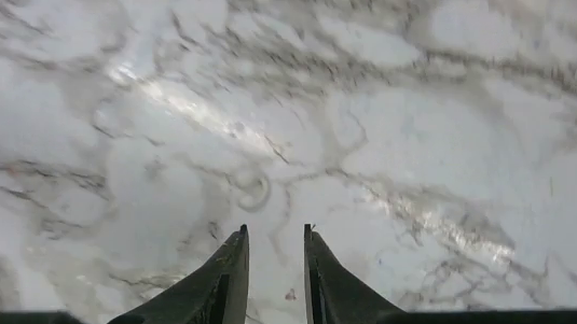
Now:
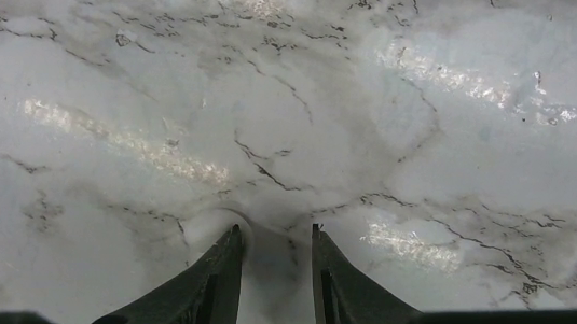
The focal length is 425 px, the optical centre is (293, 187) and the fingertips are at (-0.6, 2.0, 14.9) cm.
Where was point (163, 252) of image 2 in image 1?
[217, 194]
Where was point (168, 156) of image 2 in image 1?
[227, 141]
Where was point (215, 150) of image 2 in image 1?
[252, 139]
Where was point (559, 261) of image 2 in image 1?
[430, 213]
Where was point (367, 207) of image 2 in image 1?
[329, 176]
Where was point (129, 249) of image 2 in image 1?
[198, 191]
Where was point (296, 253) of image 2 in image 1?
[289, 200]
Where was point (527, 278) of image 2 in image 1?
[414, 222]
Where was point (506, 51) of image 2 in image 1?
[396, 105]
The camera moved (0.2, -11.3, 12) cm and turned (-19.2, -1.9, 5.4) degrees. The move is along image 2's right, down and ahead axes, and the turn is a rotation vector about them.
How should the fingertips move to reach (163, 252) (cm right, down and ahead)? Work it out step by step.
In image 1: (217, 194)
Lens distortion: small
Without the rotation = (217, 194) rotated by (19.2, 1.9, -5.4) degrees = (222, 54)
Shift in y = 54 − 252 = -198 px
Pixels from centre = 54 − 187 = -133 px
Depth = (focal length × move down − pixels from centre × move ahead) / shift = (425 × (-11.3) − (-133) × 12) / (-198) = (-4802.5 − (-1596)) / (-198) = -3206.5 / (-198) = 16.2 cm
Right of the camera = (x − centre x) × depth / focal length = (163 − 293) × 16.2 / 425 = -5.0 cm
Down from the camera = (y − centre y) × depth / focal length = (252 − 187) × 16.2 / 425 = 2.5 cm
Offset = (right, down, depth) − fingertips = (-5.0, 2.5, 16.2) − (-0.6, 2.0, 14.9) = (-4.4, 0.5, 1.3) cm
Is that point where the fingertips would close? maybe
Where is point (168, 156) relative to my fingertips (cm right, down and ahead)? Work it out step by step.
In image 1: (227, 141)
Lens distortion: small
Without the rotation = (227, 141) rotated by (19.2, 1.9, -5.4) degrees = (224, -7)
Shift in y = -7 − 156 = -163 px
Pixels from centre = -7 − 187 = -194 px
Depth = (focal length × move down − pixels from centre × move ahead) / shift = (425 × (-11.3) − (-194) × 12) / (-163) = (-4802.5 − (-2328)) / (-163) = -2474.5 / (-163) = 15.2 cm
Right of the camera = (x − centre x) × depth / focal length = (168 − 293) × 15.2 / 425 = -4.5 cm
Down from the camera = (y − centre y) × depth / focal length = (156 − 187) × 15.2 / 425 = -1.1 cm
Offset = (right, down, depth) − fingertips = (-4.5, -1.1, 15.2) − (-0.6, 2.0, 14.9) = (-3.9, -3.1, 0.3) cm
Is that point where the fingertips would close? no
